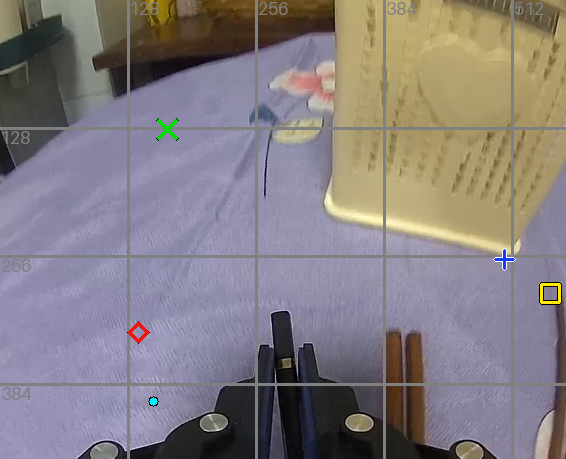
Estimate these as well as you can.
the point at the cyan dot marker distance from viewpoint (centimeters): 13.2
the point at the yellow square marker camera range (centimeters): 16.9
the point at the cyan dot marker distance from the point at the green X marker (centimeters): 23.9
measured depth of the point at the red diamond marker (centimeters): 15.6
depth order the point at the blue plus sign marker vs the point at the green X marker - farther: point at the green X marker
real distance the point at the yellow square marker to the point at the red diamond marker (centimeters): 23.4
